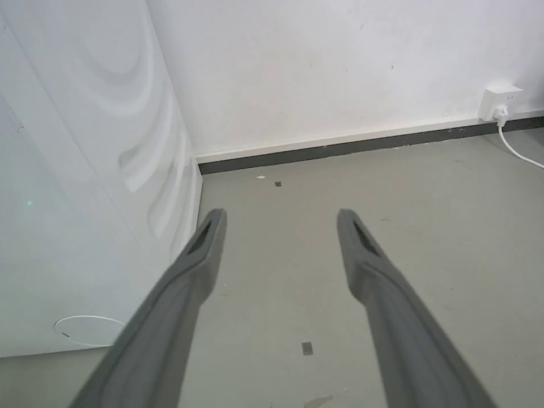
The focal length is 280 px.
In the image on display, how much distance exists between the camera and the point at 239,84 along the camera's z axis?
2.300ft

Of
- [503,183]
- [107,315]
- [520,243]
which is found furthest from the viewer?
[503,183]

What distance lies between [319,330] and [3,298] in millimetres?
463

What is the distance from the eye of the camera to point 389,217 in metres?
0.663

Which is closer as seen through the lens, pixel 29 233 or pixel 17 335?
pixel 29 233

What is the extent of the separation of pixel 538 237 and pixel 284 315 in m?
0.574

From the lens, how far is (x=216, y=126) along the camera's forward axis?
769 mm

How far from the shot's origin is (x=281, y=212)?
0.713 meters

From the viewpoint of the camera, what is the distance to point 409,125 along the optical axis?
0.824 meters

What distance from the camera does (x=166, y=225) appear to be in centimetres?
49.3

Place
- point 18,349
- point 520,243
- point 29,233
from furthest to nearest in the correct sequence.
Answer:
1. point 520,243
2. point 18,349
3. point 29,233

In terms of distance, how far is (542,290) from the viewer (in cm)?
49.7

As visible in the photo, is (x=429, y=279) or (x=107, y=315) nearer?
(x=107, y=315)

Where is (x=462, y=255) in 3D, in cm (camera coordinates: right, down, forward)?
(39.5, 10.7, 56.9)

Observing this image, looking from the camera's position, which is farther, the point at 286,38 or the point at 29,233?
the point at 286,38

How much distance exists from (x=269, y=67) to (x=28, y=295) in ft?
2.089

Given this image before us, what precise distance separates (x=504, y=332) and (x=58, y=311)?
0.693 meters

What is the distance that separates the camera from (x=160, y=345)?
6.3 centimetres

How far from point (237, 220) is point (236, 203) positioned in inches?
2.47

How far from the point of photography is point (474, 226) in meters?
0.620

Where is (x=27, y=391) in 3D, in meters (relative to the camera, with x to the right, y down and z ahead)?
(-0.416, 0.319, 0.458)

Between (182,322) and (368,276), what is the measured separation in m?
0.054

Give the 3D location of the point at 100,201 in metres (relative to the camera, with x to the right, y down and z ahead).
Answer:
(-0.188, -0.003, 0.306)
